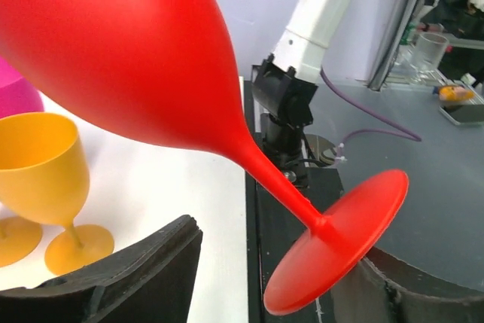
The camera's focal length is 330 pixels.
Work out how far left or right the pink cup at <4, 94> is from the claw.
=> 275mm left
What's the depth to the pink cup at <4, 94>?
=> approx. 336mm
